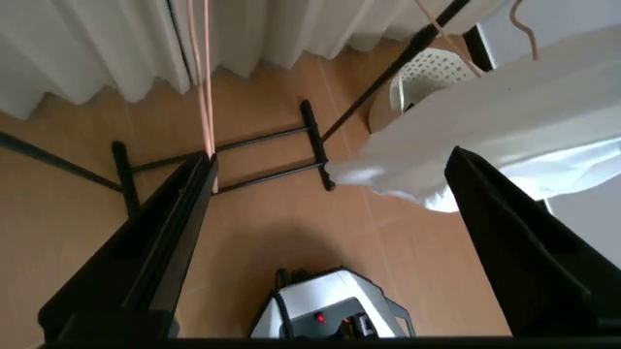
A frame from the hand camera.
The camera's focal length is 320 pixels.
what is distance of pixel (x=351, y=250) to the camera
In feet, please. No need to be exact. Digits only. 4
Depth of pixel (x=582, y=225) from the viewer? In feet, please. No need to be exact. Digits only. 4
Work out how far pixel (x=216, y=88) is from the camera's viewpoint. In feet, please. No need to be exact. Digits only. 4
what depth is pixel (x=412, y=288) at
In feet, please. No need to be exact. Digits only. 4
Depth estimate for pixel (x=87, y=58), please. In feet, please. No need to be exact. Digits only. 3
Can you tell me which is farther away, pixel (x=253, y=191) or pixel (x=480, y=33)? pixel (x=480, y=33)
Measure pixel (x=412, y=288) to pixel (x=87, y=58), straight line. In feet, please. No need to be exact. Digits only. 5
